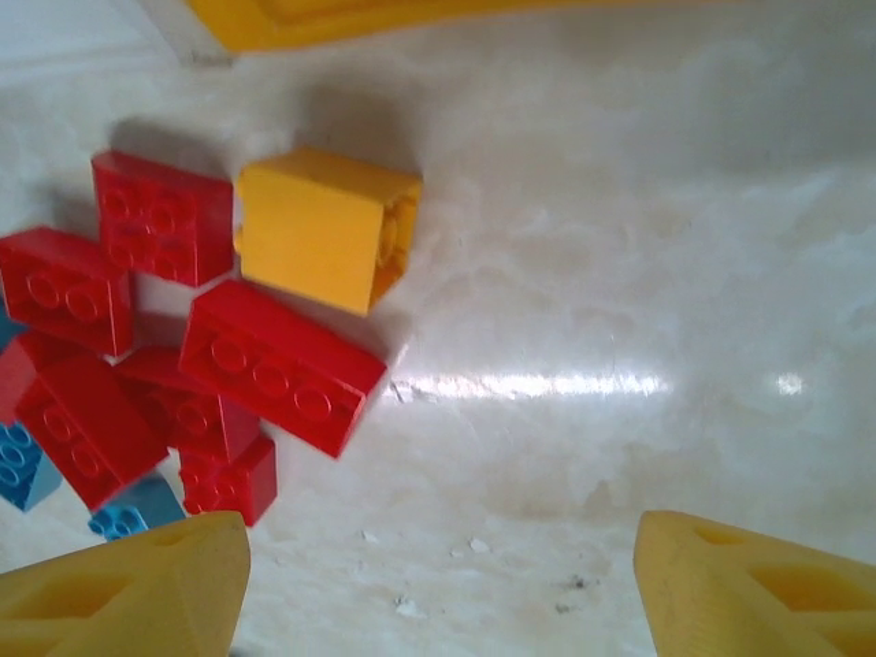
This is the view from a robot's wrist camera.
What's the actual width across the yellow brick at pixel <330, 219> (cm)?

About 4.8 cm, judging by the image.

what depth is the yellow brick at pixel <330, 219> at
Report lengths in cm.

It's 13.5 cm away.

